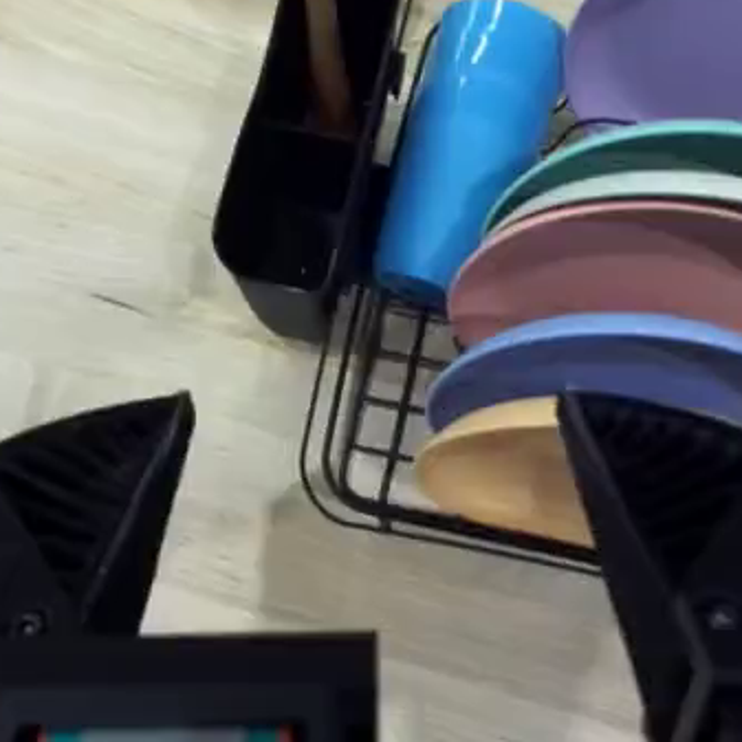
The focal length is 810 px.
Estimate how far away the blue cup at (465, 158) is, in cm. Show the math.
Physical size: about 15.9 cm
Opposite edges: (416, 303), (519, 3)
Size in the image = sqrt((519 - 416)^2 + (303 - 3)^2) = 317 px
Depth = focal length * physical size / size in the image = 810 * 15.9 / 317 = 40.6 cm
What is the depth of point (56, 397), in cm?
44.1
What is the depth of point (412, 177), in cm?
40.1
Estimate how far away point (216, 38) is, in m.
0.504
